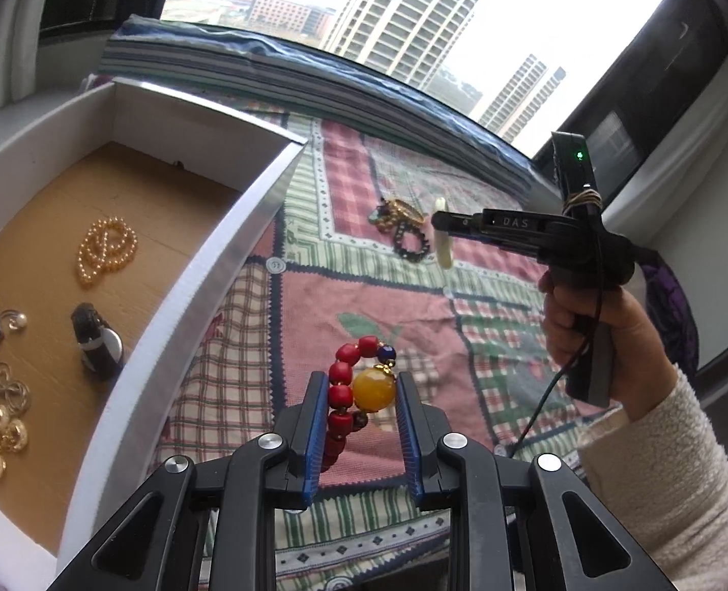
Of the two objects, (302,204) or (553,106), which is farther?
(553,106)

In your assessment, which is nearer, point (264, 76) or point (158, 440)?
point (158, 440)

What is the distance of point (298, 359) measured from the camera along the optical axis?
0.928 ft

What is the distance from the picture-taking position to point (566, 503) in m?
0.052

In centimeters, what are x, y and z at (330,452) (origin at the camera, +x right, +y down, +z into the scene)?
(-1.3, 6.2, 11.4)

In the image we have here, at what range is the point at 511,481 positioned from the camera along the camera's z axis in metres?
0.064

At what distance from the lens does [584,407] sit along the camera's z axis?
456 millimetres

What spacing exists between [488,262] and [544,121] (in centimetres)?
74.4

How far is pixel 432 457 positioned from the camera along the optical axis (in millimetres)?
73

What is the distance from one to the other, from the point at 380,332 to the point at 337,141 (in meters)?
0.401

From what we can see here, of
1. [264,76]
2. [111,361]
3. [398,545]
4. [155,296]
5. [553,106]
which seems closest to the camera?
[111,361]

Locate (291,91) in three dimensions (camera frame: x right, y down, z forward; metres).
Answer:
(-0.148, -0.426, 0.543)

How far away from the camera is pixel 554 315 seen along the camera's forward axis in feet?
0.702

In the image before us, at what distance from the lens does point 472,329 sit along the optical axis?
428 mm

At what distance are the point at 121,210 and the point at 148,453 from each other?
0.866ft

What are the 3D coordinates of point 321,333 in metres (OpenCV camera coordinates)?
(-0.042, 0.038, 0.313)

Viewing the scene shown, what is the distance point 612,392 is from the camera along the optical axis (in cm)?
18.5

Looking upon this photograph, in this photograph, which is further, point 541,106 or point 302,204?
point 541,106

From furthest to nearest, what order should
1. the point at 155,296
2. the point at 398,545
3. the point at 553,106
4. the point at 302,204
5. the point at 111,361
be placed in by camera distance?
the point at 553,106 > the point at 302,204 > the point at 155,296 > the point at 398,545 > the point at 111,361

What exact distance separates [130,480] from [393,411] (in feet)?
0.792

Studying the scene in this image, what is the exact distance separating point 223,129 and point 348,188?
0.234 metres

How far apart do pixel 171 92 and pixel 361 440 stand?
456 millimetres

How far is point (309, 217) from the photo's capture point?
40.5 centimetres
